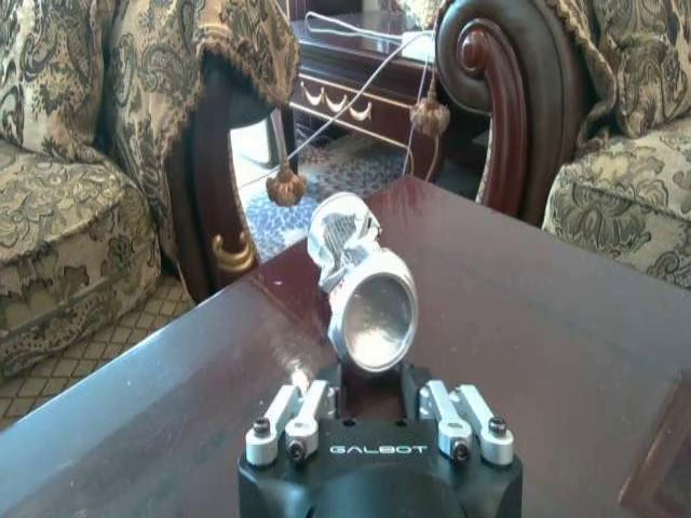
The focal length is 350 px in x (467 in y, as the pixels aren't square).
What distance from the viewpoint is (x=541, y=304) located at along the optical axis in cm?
28.5

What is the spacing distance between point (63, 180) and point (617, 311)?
75.8cm

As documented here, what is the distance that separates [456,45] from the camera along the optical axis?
78.6 cm

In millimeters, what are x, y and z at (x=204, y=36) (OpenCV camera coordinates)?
(-234, -274, 560)

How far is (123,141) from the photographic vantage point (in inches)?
26.48

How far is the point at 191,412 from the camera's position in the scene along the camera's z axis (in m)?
0.214

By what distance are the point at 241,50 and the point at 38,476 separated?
0.565m

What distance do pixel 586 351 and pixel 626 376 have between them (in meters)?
0.025

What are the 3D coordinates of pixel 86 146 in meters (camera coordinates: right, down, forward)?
(-0.485, -0.162, 0.641)

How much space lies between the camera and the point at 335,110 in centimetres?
123.8

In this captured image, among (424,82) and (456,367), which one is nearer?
(456,367)

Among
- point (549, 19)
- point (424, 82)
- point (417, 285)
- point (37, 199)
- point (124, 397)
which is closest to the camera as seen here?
point (124, 397)

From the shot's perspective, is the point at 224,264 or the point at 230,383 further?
the point at 224,264

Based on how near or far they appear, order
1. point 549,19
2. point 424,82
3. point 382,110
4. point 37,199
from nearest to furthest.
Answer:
point 37,199 → point 549,19 → point 424,82 → point 382,110

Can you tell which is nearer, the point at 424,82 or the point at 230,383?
the point at 230,383

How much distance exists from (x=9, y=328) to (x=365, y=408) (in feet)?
1.788

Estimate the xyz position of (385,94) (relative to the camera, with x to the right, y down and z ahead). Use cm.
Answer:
(10.8, -38.2, 105.5)

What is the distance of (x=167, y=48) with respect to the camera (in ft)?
1.871

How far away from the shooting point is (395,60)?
3.271ft

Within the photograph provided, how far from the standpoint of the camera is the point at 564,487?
0.184 meters

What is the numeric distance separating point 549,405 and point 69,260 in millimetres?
618

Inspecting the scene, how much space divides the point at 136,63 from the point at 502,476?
0.712 metres

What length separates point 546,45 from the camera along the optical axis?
0.679 metres
